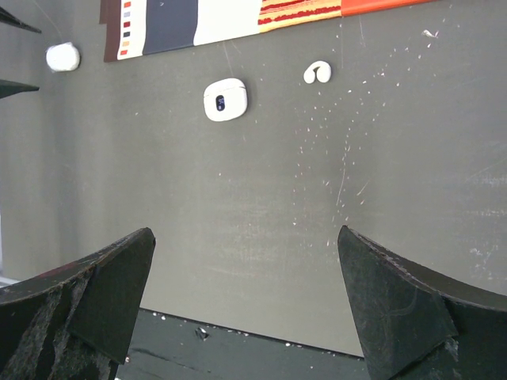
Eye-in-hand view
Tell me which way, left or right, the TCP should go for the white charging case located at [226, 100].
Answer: Easy: left.
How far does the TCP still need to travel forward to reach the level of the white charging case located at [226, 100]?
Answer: Close to 8.8 in.
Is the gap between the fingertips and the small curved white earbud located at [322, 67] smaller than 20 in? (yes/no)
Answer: Yes.
